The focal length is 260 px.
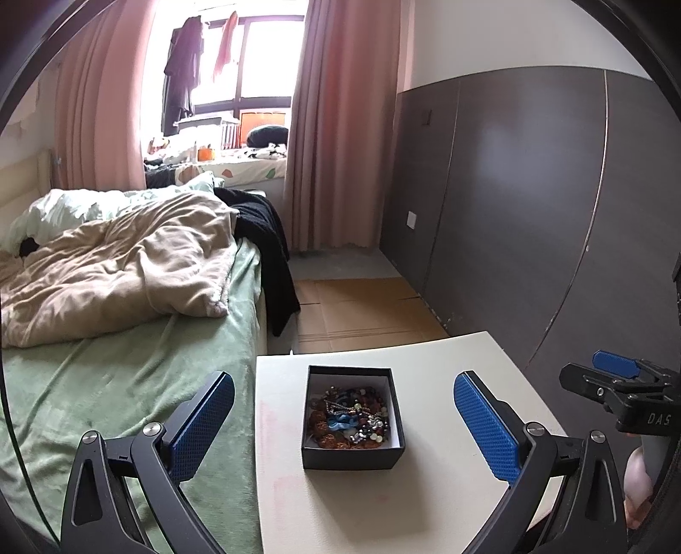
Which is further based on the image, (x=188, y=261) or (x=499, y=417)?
(x=188, y=261)

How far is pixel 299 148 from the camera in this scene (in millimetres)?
1337

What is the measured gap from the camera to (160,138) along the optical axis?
64.50 inches

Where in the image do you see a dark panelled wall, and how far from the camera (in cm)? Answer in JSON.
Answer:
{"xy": [532, 205], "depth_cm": 62.2}

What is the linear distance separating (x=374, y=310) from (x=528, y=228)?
0.80 m

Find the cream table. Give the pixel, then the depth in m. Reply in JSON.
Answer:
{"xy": [430, 503], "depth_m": 0.208}

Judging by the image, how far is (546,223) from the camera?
1.901ft

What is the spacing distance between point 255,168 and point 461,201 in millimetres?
1240

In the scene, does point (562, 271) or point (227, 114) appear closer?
point (562, 271)

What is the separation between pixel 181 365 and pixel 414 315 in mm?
1093

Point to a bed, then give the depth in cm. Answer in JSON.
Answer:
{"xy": [128, 375], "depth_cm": 29.4}

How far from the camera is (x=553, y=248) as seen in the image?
567 mm

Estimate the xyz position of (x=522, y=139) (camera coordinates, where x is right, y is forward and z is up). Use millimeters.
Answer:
(589, 591, 515)

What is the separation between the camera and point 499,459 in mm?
62

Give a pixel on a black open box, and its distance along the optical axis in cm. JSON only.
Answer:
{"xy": [351, 458], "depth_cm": 22.5}

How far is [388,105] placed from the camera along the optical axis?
4.293 ft

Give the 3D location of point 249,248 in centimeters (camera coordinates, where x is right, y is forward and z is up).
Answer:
(-27.9, 74.4, 14.3)

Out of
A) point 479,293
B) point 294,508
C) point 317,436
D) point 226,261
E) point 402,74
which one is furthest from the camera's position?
point 402,74

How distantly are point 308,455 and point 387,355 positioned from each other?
0.23 meters

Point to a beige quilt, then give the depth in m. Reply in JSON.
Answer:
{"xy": [119, 273], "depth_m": 0.427}

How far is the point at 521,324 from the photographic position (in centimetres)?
70.9

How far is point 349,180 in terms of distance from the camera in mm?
1538
